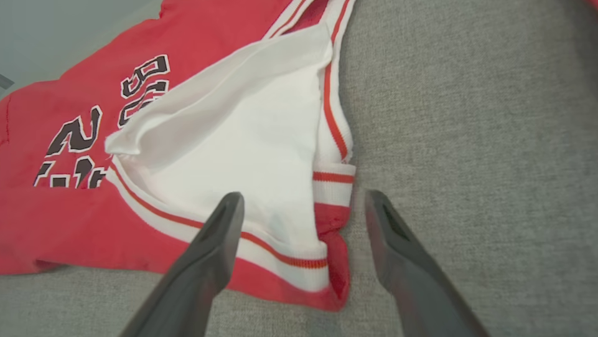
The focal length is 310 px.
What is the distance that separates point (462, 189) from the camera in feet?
0.39

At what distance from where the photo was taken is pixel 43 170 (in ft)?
0.87

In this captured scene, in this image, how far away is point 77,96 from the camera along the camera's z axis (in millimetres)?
295

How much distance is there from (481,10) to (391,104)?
0.196 ft

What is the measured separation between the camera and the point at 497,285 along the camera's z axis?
0.342ft

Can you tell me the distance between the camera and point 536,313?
0.10 meters

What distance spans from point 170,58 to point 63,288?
0.19 metres

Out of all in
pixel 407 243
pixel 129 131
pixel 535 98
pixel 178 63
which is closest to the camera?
pixel 407 243

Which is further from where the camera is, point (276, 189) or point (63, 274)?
point (63, 274)

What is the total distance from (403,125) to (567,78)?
61 mm

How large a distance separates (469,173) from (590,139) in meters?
0.04

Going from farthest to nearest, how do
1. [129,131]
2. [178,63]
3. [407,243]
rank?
[178,63]
[129,131]
[407,243]

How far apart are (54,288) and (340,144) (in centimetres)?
23.7

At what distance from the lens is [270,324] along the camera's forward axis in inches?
5.27

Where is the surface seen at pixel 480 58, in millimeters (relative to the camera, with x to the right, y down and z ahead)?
(78, -47, 135)

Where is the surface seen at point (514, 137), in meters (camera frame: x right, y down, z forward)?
(0.081, -0.011, 0.117)

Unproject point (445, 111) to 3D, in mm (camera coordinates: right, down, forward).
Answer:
(62, -24, 133)

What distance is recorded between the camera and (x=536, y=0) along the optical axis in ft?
0.44

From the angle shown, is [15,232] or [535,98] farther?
[15,232]

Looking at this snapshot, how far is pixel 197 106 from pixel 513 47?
149mm

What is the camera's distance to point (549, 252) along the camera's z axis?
10.1 centimetres

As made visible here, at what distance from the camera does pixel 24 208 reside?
24.3 cm

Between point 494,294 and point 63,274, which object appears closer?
point 494,294
